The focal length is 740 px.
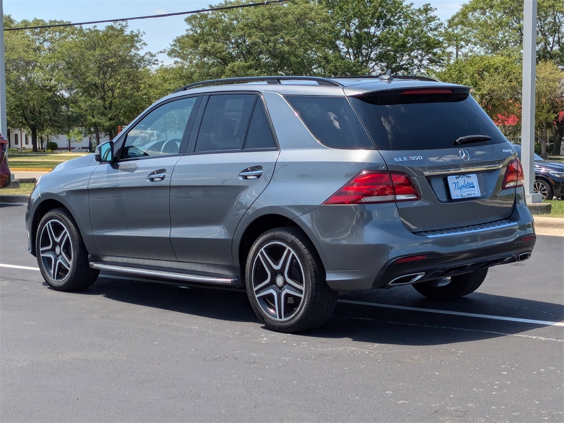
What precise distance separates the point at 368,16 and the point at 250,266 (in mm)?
60844

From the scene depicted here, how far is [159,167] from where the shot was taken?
20.5ft

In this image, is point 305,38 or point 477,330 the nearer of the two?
point 477,330

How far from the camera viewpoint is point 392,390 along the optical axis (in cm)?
422

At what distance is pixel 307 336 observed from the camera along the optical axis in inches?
215

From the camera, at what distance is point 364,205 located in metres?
4.97

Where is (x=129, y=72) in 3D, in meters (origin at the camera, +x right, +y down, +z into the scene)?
(-12.37, -11.21, 59.50)

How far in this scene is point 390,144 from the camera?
16.8ft

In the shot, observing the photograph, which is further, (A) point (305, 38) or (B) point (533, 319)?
(A) point (305, 38)

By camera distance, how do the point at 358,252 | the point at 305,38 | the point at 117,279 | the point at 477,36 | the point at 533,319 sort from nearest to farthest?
the point at 358,252
the point at 533,319
the point at 117,279
the point at 305,38
the point at 477,36

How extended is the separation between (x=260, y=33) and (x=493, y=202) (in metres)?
50.6

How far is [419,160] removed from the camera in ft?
16.8

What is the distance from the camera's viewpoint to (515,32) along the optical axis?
70.4 meters

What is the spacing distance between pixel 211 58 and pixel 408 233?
175 ft

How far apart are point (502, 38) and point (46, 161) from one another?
46276 millimetres

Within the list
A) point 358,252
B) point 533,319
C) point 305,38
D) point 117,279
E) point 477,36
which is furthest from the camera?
point 477,36

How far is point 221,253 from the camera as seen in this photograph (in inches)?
229

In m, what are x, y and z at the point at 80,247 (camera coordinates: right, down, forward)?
(-1.92, 0.34, 7.02)

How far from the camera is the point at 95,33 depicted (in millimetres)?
57781

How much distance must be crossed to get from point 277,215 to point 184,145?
4.08 feet

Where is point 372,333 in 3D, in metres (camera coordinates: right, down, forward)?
(0.68, 0.92, 5.52)

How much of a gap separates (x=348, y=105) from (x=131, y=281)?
3.67 m

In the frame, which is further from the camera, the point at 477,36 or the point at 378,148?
the point at 477,36
